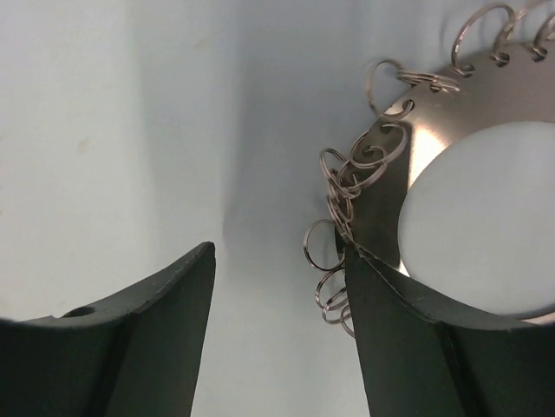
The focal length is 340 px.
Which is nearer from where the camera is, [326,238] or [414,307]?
[414,307]

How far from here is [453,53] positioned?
0.12 meters

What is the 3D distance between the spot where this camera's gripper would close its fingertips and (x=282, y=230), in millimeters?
13

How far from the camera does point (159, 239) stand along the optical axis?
0.575ft

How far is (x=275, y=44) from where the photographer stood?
0.14 meters

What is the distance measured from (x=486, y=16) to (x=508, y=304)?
119 millimetres

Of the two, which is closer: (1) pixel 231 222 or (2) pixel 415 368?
(2) pixel 415 368

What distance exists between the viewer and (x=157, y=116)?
0.15 metres

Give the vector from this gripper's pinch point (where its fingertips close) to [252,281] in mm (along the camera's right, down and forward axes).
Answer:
(-13, 19, 23)

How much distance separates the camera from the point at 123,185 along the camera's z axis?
6.66 inches

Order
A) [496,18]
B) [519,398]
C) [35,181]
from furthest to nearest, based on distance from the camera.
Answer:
1. [35,181]
2. [496,18]
3. [519,398]

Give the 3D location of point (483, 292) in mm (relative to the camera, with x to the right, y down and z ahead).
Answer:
(91, 37, 151)

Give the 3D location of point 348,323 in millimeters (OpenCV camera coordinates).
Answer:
(34, 57, 170)

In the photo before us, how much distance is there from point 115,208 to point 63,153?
0.04m

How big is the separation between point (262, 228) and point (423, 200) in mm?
73

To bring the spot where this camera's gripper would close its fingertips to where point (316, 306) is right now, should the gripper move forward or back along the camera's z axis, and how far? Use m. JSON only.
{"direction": "forward", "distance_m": 0.021}

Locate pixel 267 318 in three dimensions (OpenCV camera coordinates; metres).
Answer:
(-0.007, 0.057, 0.178)

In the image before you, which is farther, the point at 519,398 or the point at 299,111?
the point at 299,111

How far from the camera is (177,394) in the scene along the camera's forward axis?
95mm

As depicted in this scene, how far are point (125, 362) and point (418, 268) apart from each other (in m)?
0.13

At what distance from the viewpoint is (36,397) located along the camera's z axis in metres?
0.05

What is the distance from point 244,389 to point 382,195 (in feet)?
0.46

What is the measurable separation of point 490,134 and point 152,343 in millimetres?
136

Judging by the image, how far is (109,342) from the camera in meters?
0.06

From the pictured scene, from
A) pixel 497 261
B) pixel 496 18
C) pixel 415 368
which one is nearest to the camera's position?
pixel 415 368

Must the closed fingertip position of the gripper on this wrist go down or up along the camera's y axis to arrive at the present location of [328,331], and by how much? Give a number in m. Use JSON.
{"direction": "down", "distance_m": 0.045}

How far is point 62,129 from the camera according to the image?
0.543ft
